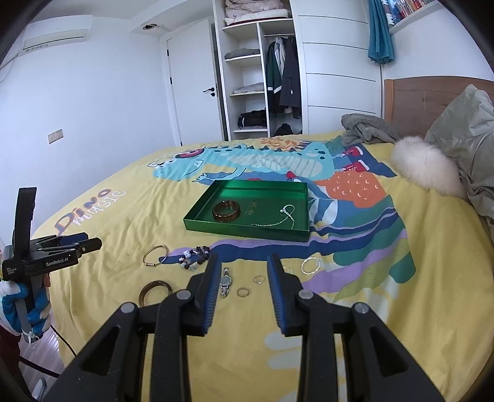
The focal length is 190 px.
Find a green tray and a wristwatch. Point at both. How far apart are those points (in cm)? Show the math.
Green tray: at (261, 200), depth ≈ 54.9 cm
Wristwatch: at (225, 282), depth ≈ 32.8 cm
Difference in the image plane ≈ 18.1 cm
Depth difference = 54.9 - 32.8 = 22.1 cm
Straight-line distance = sqrt(difference in the image plane^2 + depth difference^2) = sqrt(18.1^2 + 22.1^2) = 28.6 cm
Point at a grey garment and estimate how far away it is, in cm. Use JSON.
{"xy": [366, 129], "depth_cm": 68.2}
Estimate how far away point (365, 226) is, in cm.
36.7
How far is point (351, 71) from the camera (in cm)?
107.5
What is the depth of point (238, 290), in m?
0.312
